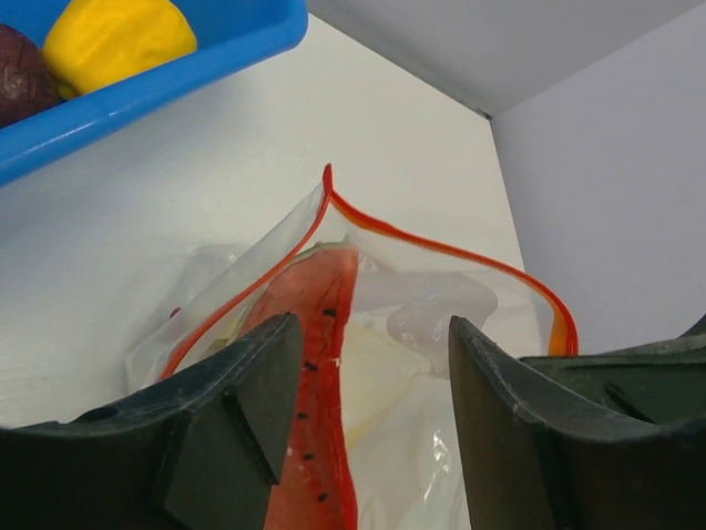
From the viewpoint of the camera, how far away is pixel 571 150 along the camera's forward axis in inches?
29.60

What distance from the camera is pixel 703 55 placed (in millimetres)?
632

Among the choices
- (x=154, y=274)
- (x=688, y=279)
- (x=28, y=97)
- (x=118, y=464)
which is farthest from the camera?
(x=688, y=279)

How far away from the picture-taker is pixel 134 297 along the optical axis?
1.076 feet

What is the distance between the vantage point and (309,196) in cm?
46.1

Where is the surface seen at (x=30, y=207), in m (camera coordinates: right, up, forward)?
(-0.194, 0.034, 0.302)

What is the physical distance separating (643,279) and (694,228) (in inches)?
3.72

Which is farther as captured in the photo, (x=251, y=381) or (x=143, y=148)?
(x=143, y=148)

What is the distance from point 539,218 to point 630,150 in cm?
16.8

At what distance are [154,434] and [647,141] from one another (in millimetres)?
788

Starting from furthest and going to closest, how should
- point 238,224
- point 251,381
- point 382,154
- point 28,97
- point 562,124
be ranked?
1. point 562,124
2. point 382,154
3. point 238,224
4. point 28,97
5. point 251,381

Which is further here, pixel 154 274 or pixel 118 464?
pixel 154 274

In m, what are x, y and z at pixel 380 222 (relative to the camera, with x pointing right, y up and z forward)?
(0.030, 0.045, 0.511)

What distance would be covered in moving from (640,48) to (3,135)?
2.649 ft

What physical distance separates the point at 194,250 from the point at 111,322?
0.081m

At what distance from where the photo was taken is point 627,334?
26.29 inches

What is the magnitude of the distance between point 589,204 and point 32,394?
2.378 ft

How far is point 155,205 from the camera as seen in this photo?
35.9 cm

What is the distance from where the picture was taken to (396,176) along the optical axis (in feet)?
1.899

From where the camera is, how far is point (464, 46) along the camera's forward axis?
27.32 inches

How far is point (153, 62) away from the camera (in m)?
0.318

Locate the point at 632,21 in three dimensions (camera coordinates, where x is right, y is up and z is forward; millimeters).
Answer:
(410, 357, 674)

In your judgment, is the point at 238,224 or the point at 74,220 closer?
the point at 74,220
